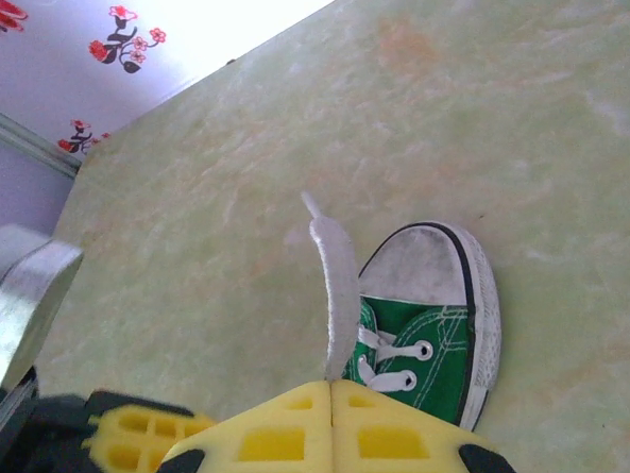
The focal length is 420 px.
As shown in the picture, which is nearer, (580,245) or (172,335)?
(580,245)

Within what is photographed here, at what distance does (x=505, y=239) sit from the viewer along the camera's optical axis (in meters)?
0.243

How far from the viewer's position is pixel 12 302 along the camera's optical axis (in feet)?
0.346

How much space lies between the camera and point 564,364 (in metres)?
0.198

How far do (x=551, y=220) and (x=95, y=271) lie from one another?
50.0 cm

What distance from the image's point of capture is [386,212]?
11.90 inches

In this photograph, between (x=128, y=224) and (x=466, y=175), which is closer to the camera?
(x=466, y=175)

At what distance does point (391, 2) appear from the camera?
0.414 metres

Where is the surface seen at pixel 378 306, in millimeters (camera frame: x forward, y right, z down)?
(226, 35, 38)

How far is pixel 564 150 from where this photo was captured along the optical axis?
9.69 inches

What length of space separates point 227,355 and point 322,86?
0.271 meters

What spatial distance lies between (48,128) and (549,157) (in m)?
0.755

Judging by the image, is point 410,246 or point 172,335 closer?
point 410,246

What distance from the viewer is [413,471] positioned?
0.058 m

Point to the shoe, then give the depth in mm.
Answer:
(432, 331), 203 mm

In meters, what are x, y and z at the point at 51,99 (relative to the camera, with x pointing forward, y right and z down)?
(0.645, -0.408, -0.212)

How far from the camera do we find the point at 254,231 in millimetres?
376

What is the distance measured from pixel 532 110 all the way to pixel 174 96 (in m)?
0.511
